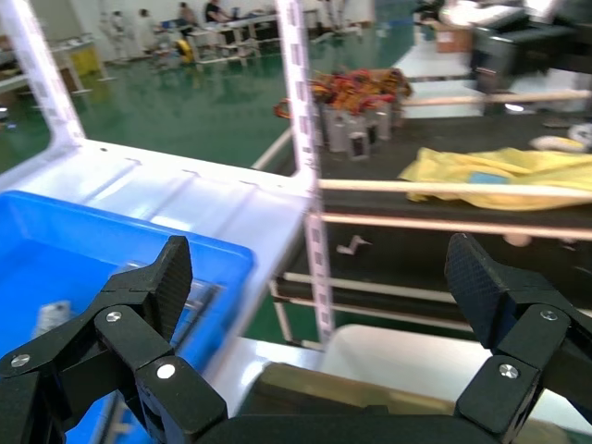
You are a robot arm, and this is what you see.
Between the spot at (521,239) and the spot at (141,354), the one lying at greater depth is the spot at (521,239).
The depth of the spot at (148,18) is 6.62 m.
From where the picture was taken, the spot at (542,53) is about 0.24 m away.
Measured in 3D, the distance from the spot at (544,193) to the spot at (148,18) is 7.22 m.
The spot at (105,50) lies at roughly 6.81 m from the camera.
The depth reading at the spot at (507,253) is 1.36 m.
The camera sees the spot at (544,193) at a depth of 0.94 m.
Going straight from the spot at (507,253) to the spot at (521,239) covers 0.07 m.
